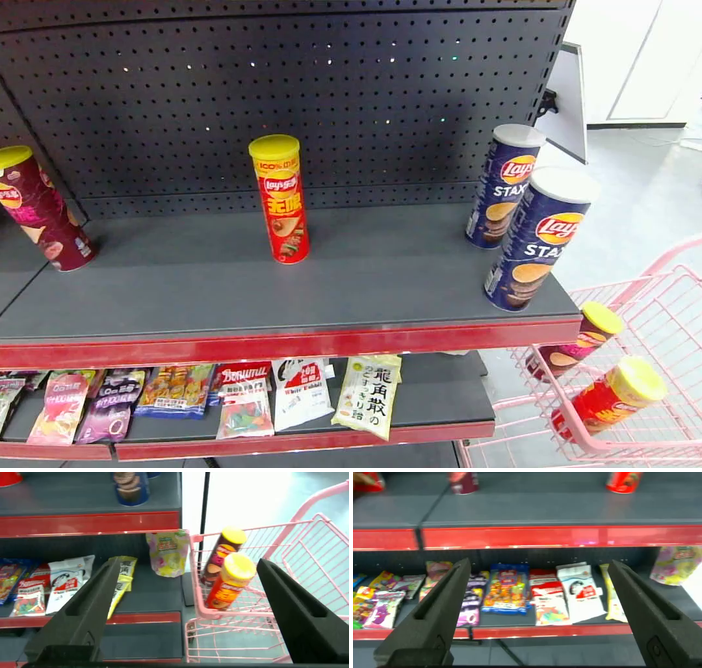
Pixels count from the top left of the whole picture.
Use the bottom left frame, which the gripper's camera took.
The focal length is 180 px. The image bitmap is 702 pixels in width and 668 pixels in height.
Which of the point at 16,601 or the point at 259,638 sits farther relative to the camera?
the point at 259,638

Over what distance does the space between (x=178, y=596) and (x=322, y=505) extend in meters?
2.510

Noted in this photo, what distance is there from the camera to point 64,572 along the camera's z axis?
0.733 m

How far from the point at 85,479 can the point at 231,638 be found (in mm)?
1090

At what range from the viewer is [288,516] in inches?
78.99

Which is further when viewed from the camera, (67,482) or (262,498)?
(262,498)

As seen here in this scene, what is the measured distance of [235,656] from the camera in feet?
3.457

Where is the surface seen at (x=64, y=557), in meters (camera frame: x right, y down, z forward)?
(-0.513, -0.064, 0.839)

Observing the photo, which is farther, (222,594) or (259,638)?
(259,638)

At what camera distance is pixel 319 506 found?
2.154 meters

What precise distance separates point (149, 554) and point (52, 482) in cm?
44.2

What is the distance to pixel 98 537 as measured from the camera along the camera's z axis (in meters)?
0.754

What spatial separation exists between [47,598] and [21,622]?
12.1cm

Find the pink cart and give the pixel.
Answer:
(316, 543)

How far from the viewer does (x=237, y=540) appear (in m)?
0.462

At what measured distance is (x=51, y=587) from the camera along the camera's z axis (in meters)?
0.722

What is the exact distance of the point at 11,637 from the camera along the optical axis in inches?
40.07

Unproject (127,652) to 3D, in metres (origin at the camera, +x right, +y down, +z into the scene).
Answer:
(-0.246, 0.431, 0.949)
